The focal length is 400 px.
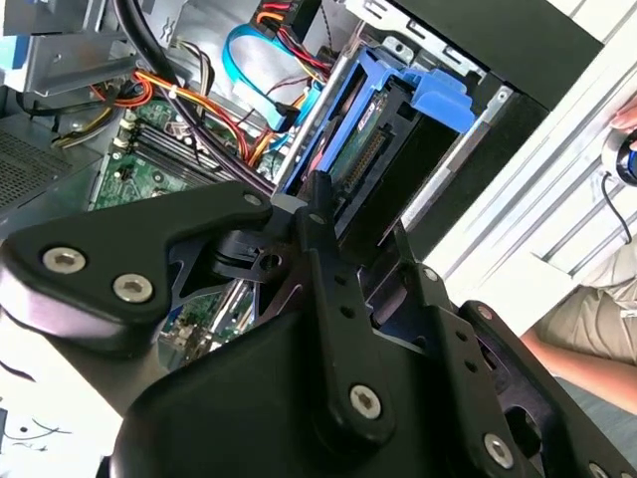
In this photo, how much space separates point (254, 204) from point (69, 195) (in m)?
0.34

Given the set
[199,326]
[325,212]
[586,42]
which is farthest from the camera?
[199,326]

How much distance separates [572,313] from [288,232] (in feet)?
2.72

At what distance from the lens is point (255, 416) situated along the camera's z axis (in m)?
0.06

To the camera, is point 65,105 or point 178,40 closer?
point 178,40

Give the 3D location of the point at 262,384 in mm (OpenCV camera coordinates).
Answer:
(-10, 25, 68)

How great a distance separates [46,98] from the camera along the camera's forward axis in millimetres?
370

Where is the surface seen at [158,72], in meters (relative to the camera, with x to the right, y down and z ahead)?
(-0.109, -0.113, 0.268)

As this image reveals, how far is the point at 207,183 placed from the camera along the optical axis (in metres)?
0.39

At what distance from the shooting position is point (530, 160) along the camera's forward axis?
1.266 ft

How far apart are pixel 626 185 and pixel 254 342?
45.5 centimetres

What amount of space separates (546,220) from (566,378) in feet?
1.54

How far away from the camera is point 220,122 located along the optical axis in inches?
14.03

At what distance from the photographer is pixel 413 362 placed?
3.47 inches

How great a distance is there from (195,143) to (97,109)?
0.10 metres

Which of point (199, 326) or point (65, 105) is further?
point (199, 326)

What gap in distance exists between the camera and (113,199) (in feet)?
1.35

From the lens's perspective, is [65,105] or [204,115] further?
[65,105]

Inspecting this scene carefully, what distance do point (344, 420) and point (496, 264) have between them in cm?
43.2

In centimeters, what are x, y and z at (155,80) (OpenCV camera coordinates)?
(-11.1, -10.7, 26.8)

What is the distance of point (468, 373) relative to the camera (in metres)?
0.08

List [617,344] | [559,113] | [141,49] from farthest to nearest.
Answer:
[617,344], [559,113], [141,49]

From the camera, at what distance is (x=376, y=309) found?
0.424ft
